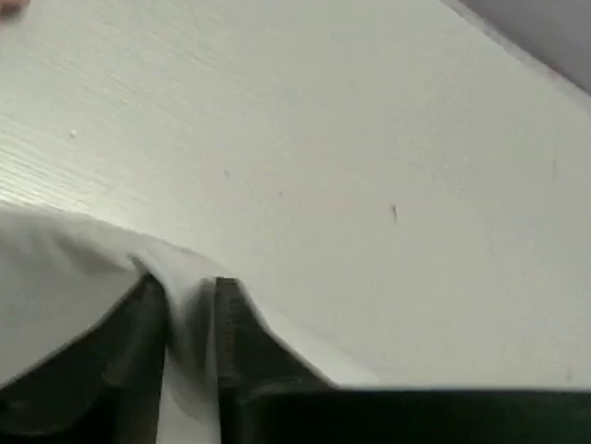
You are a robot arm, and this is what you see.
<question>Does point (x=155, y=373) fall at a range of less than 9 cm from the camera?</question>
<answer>Nope</answer>
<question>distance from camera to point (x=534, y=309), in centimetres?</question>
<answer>50.1 cm, roughly.</answer>
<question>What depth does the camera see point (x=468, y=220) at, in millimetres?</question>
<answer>Estimated at 474 mm.</answer>
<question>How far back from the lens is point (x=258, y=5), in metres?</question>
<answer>0.397 m from the camera.</answer>
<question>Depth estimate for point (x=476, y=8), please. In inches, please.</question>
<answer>20.4 in.</answer>
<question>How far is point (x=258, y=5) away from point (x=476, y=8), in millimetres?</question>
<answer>It's about 205 mm.</answer>
